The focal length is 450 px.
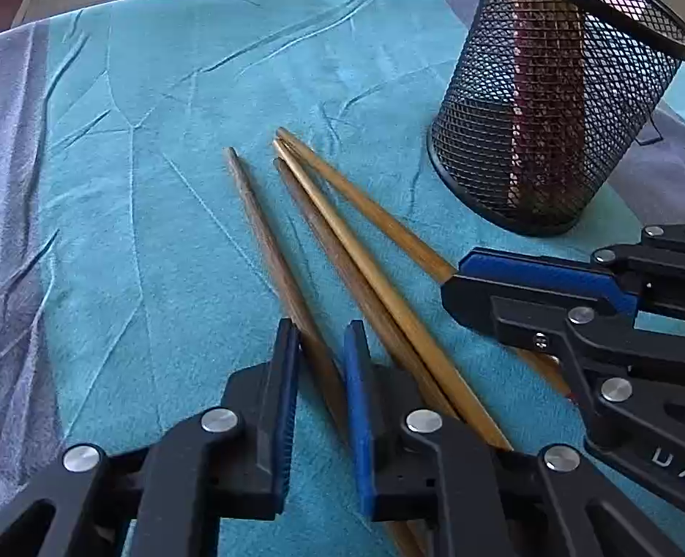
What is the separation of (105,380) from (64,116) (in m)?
0.119

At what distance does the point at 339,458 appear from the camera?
11.5 cm

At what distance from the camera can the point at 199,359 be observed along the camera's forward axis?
12.2 centimetres

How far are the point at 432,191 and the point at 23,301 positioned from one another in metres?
0.154

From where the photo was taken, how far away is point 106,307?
12.3 centimetres

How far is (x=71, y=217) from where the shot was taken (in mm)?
136

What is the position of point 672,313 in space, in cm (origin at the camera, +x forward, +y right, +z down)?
(11.5, 10.5, 1.5)

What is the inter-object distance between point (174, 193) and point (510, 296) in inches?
4.59

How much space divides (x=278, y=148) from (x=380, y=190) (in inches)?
1.68

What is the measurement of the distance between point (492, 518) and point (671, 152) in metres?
0.290

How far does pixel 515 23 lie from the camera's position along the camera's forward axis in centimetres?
11.8

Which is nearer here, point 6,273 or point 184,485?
point 184,485

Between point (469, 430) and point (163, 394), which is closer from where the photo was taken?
point (469, 430)

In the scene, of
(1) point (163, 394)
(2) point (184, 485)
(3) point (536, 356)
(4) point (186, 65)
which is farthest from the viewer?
(4) point (186, 65)

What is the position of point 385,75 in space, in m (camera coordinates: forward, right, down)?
(0.210, 0.023, -0.102)

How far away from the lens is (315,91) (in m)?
0.193

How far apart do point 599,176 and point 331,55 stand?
0.144 metres

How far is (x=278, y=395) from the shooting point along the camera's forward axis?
0.091 meters

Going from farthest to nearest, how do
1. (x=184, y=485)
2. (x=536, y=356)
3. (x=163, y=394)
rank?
(x=536, y=356)
(x=163, y=394)
(x=184, y=485)

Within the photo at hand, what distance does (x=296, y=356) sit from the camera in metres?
0.111

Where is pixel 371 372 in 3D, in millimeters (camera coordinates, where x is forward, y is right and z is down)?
(99, 6, 21)

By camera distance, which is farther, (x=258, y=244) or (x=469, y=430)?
(x=258, y=244)

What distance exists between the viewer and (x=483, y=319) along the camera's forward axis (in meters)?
0.136
